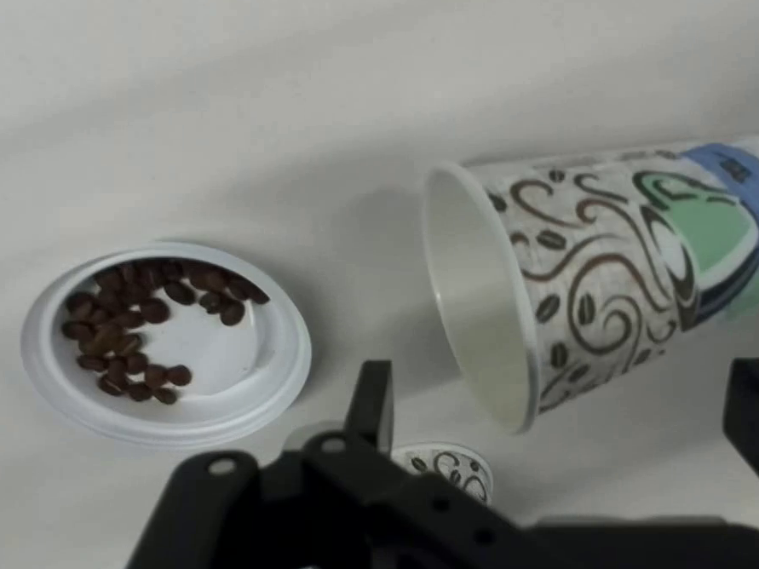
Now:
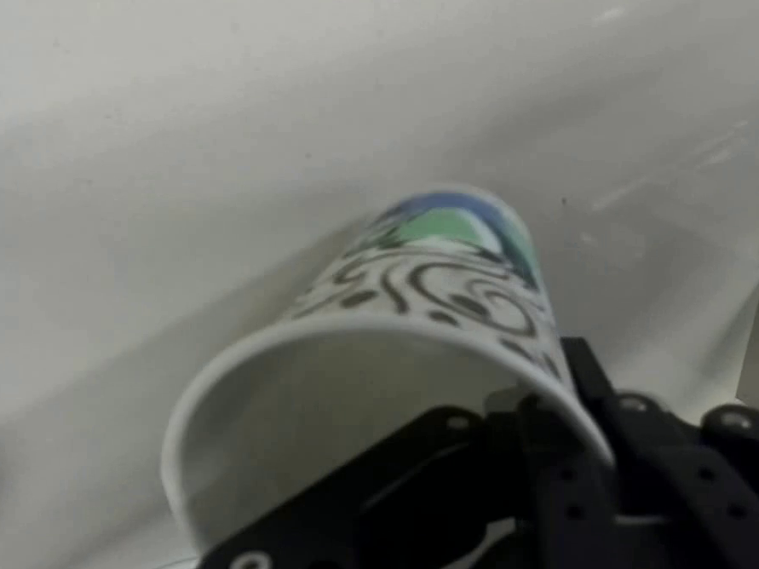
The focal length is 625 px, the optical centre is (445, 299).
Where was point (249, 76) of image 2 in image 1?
[557, 45]
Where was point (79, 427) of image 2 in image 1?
[388, 307]
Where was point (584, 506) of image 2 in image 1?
on the gripper
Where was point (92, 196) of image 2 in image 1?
[428, 135]
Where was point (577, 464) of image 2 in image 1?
on the gripper
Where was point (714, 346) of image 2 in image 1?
out of view
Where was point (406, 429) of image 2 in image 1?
on the gripper
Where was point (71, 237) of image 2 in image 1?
[409, 164]
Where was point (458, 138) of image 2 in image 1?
[738, 107]
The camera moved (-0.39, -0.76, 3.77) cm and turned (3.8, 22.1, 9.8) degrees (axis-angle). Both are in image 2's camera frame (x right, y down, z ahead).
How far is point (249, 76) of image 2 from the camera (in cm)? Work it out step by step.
In image 1: (557, 45)
Lens distortion: small
With the camera's turn undone = (557, 45) rotated by (-3.8, -22.1, -9.8) degrees = (272, 94)
Shift in x = 272 − 249 = 23 px
Pixels from centre = 272 − 445 = -173 px
Depth = (focal length × move right − pixels from centre × move ahead) / shift = (625 × (-0.39) − (-173) × 3.77) / 23 = (-243.75 − (-652.21)) / 23 = 408.46 / 23 = 17.8 cm
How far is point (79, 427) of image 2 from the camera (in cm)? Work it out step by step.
In image 1: (388, 307)
Lens distortion: small
With the camera's turn undone = (388, 307) rotated by (-3.8, -22.1, -9.8) degrees = (129, 386)
Shift in x = 129 − 79 = 50 px
Pixels from centre = 129 − 445 = -316 px
Depth = (focal length × move right − pixels from centre × move ahead) / shift = (625 × (-0.39) − (-316) × 3.77) / 50 = (-243.75 − (-1191.32)) / 50 = 947.57 / 50 = 19.0 cm
